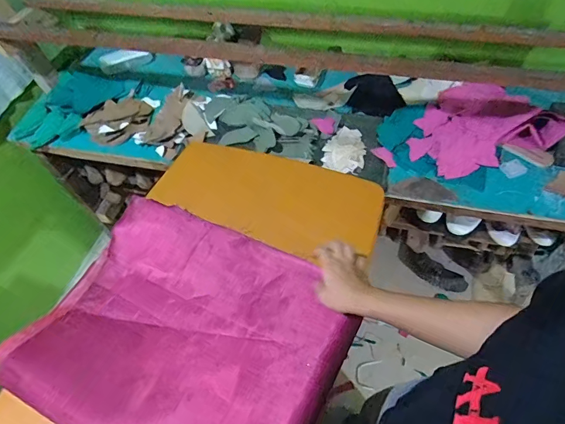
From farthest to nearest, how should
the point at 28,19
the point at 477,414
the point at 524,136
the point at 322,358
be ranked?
the point at 28,19 → the point at 524,136 → the point at 322,358 → the point at 477,414

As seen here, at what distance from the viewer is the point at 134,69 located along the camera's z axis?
129.3 centimetres

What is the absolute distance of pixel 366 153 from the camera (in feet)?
3.143

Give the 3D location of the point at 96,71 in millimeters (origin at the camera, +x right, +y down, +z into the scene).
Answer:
(-572, -436, 1260)

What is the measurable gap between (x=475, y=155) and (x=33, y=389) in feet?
3.162

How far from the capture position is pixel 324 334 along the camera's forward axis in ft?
1.919

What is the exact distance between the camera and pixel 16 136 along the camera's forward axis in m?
1.158

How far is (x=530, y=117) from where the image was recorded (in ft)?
2.842

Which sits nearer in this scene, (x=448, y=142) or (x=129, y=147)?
(x=448, y=142)

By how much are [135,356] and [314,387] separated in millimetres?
286

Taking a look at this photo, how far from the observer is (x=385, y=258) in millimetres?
1400

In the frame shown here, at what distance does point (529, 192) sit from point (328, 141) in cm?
48.6

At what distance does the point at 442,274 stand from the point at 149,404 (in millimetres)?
1075

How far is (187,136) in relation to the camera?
1.058 metres

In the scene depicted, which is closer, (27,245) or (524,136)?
(524,136)

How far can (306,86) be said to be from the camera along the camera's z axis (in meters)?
1.123

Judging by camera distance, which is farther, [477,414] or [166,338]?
[166,338]

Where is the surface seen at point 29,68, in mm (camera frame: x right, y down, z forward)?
(-697, -399, 1143)

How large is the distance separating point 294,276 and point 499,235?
0.659 metres

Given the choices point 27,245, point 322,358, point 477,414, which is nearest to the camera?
point 477,414

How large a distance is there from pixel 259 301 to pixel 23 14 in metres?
0.961

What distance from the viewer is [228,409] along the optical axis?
55.7cm

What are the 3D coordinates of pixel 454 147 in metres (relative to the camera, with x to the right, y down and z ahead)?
(0.419, -0.158, 0.930)
